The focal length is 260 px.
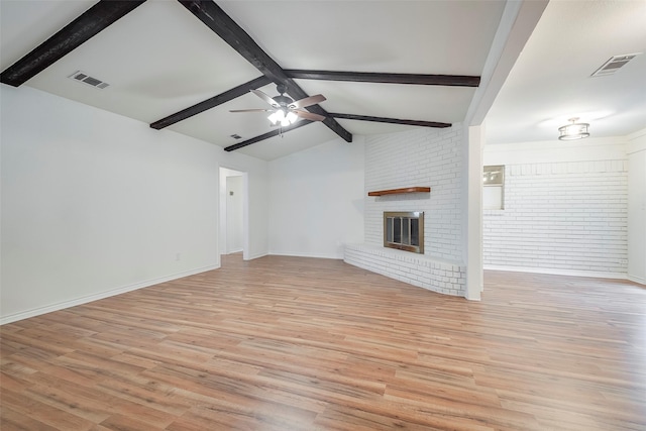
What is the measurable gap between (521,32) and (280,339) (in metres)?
2.99

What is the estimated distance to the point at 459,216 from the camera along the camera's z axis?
4.19m

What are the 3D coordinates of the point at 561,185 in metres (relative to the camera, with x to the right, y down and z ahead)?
(4.57, -0.58, 5.00)

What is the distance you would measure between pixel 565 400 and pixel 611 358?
935mm

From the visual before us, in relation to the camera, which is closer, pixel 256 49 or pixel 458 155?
pixel 256 49

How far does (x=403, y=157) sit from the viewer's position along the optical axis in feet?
17.5

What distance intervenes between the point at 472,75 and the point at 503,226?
12.2 feet

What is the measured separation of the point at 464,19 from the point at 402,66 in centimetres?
83

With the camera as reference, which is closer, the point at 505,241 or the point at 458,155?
the point at 458,155

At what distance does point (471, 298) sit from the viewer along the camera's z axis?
3525 millimetres

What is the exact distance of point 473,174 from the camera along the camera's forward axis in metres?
3.54

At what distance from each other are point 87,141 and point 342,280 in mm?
4249

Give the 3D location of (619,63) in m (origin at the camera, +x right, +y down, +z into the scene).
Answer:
(2.75, -1.41, 2.42)

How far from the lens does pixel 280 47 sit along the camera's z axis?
2848 mm

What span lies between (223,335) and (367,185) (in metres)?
4.71

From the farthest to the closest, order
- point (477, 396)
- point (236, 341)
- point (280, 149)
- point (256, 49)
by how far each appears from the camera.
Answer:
point (280, 149) > point (256, 49) > point (236, 341) > point (477, 396)

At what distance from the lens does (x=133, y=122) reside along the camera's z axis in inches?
160

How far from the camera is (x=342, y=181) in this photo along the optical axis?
6.70 m

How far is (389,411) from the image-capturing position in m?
1.53

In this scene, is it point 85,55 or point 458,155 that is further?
point 458,155

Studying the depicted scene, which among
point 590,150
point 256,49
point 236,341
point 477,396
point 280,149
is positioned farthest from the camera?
point 280,149

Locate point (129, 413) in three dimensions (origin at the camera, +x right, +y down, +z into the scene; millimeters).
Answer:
(-1129, 1156, 1523)

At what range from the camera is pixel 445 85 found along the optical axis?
9.63 feet
